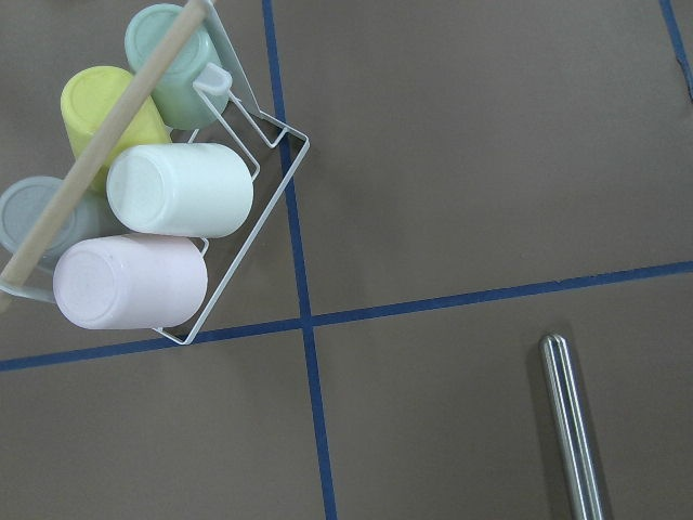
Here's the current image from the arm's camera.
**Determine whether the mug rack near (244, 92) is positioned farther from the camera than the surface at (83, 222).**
yes

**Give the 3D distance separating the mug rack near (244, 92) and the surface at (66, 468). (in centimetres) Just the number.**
37.5

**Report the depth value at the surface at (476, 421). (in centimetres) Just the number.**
44.5

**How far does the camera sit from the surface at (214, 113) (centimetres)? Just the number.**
38.1

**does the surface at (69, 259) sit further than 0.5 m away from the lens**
no

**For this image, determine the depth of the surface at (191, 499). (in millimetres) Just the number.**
443

